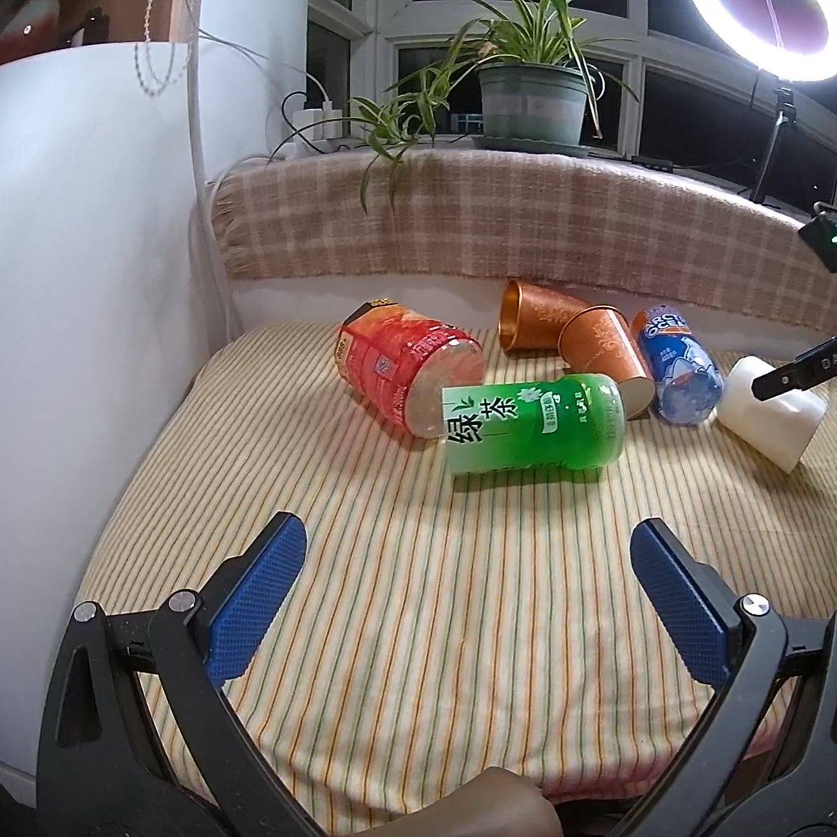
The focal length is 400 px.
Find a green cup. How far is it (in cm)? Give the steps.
Location: (568, 422)
Opposite edges: (445, 432), (624, 418)
Size in the image = √((624 − 445)² + (432 − 418)²) = 180 px
Actual size ≈ 11.4 cm
Depth = focal length × actual size ÷ size in the image = 400 × 11.4 ÷ 180 = 25.3 cm
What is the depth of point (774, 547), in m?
0.215
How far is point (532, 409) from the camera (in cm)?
24.5
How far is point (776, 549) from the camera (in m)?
0.213
